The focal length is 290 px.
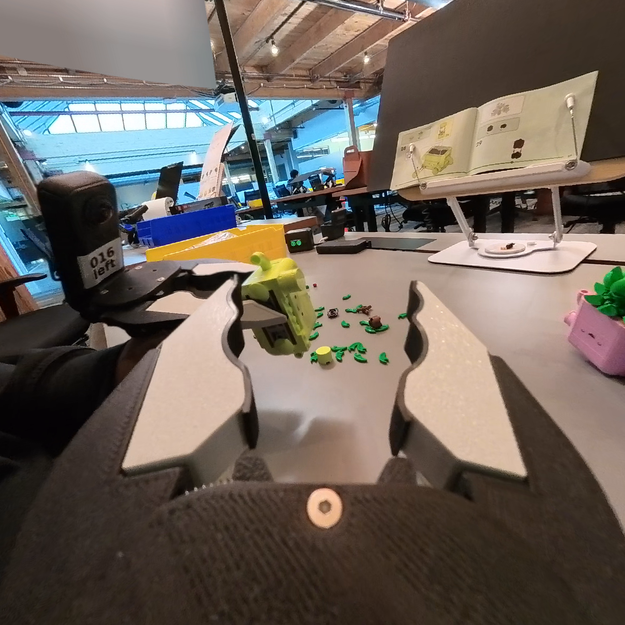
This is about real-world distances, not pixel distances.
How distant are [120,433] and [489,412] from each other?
85mm

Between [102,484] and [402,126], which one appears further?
[402,126]

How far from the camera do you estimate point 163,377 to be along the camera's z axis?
82 mm

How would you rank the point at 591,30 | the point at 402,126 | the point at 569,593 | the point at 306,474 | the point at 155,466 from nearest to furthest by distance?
the point at 569,593
the point at 155,466
the point at 306,474
the point at 591,30
the point at 402,126

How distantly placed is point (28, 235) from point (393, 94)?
472.9 cm

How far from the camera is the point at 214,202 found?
1328 millimetres

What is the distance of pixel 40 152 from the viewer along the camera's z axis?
16.513 ft

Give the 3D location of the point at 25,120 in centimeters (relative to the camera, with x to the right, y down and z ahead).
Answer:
(-459.6, -311.8, 490.9)

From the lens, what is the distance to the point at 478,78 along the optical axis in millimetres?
417

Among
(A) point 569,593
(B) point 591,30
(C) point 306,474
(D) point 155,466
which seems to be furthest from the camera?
(B) point 591,30

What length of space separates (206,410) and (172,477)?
0.051 feet

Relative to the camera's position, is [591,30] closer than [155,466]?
No

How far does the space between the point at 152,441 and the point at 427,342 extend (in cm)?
7.8

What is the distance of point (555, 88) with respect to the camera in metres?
0.348

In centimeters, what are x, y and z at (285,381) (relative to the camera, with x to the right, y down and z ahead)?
(-2.6, 6.8, 29.9)

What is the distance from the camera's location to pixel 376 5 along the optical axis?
13.972ft

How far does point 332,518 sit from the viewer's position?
5.3 cm

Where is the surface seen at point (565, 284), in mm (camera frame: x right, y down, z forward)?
(326, -37, 359)

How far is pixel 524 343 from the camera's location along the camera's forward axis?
0.271 m

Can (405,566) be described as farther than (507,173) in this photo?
No

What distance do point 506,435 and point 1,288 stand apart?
172.6cm

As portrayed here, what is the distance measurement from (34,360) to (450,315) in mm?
370

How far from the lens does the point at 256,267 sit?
0.832 ft
